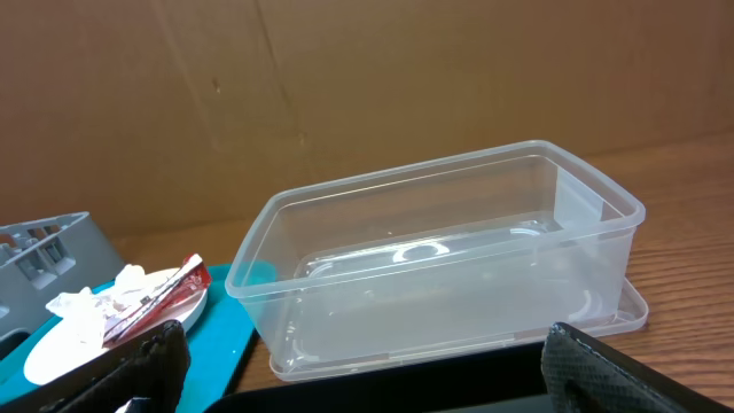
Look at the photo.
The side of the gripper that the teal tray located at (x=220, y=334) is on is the left.
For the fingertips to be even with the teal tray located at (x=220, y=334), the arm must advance 0.23 m.
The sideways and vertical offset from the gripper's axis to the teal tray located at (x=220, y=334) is 0.15 m to the left and 0.22 m down.
